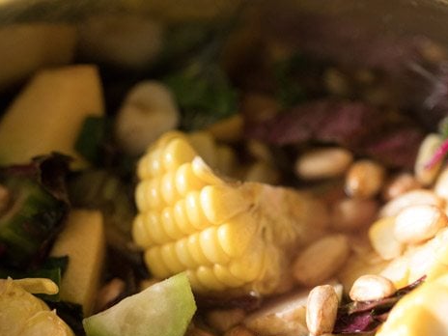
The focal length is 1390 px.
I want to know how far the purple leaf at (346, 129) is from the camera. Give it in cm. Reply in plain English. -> The depth of the purple leaf at (346, 129) is 38.1 centimeters.
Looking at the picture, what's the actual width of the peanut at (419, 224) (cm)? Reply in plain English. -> The estimated width of the peanut at (419, 224) is 0.9 centimeters.
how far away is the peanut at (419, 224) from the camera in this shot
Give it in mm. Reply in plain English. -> The distance between the lens and the peanut at (419, 224) is 341 millimeters.
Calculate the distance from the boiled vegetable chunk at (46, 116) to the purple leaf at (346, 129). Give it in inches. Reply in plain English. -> The purple leaf at (346, 129) lies at a distance from the boiled vegetable chunk at (46, 116) of about 3.2 inches.
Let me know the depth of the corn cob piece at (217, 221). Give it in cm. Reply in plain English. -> Relative to the camera, the corn cob piece at (217, 221) sits at a depth of 34.3 centimeters.
